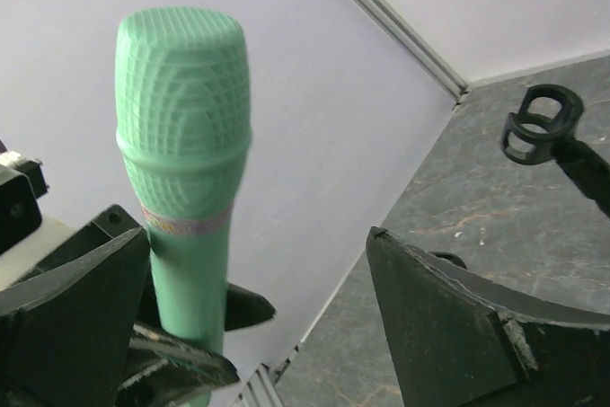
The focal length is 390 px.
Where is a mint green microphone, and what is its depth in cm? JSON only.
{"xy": [182, 74], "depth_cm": 9.9}
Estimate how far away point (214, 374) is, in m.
0.174
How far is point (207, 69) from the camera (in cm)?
10.0
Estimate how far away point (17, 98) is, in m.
0.623
